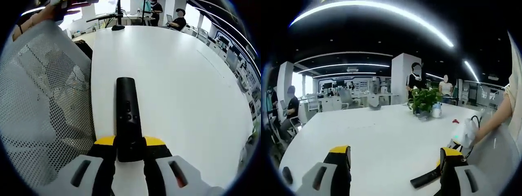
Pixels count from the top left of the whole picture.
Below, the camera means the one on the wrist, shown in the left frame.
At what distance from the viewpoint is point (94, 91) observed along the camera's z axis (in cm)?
17.8

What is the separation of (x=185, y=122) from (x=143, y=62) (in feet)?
0.64

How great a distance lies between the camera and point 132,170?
100mm

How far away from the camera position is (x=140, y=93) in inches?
7.03

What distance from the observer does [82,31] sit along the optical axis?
2.19 m

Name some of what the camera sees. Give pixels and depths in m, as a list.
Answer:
- remote control (127, 116): 0.129 m

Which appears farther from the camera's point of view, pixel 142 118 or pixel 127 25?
pixel 127 25

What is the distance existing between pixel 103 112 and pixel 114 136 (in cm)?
5.8

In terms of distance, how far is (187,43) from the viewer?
0.39m

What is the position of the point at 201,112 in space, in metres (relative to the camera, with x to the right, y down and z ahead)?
(0.172, 0.035, 0.154)

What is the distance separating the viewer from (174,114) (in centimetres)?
15.5

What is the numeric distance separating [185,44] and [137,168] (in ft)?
1.96

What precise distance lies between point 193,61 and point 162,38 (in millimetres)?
232

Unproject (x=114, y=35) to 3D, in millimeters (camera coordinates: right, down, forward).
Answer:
(-86, -345, 378)

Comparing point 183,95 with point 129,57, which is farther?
point 129,57

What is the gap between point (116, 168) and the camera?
0.10 metres

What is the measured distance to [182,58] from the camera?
10.47 inches

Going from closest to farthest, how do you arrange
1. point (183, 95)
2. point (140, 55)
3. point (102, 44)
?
point (183, 95)
point (140, 55)
point (102, 44)
